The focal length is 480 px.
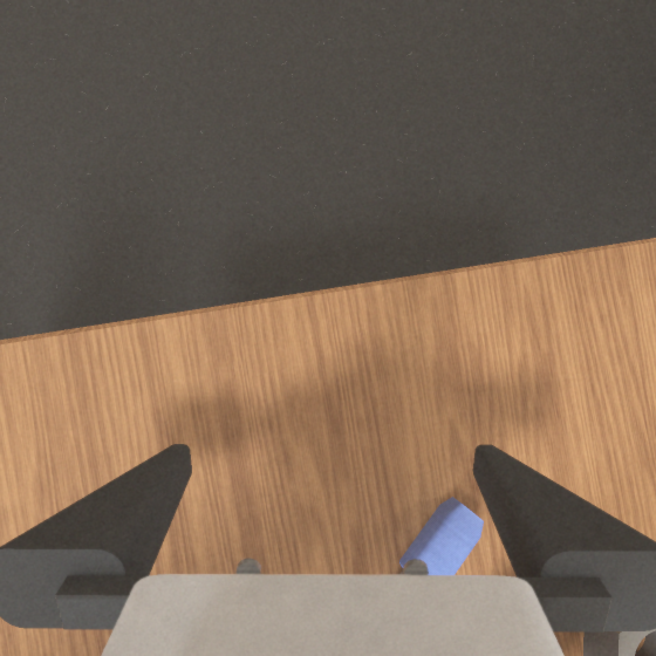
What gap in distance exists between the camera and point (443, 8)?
1.169 meters

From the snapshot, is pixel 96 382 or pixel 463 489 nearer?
pixel 96 382

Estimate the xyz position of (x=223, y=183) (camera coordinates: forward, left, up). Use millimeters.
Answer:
(1068, 235, 325)

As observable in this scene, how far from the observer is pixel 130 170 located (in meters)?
1.039

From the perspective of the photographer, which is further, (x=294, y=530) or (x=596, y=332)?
(x=596, y=332)

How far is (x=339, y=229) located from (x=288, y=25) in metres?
0.490

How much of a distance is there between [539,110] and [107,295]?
1127 mm

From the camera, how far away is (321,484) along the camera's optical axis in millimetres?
195

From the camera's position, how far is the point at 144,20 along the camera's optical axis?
1057mm

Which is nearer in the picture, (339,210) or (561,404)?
(561,404)

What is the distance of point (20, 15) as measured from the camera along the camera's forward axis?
1.018m

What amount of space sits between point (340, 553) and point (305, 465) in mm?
39

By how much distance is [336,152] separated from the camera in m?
1.111

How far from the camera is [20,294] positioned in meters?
0.993

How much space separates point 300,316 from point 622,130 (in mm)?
1386

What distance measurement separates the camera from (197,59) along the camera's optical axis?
3.515 ft

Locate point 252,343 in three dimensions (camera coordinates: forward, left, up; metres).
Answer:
(0.194, 0.031, -0.006)

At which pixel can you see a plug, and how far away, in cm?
(445, 539), 18.8 cm
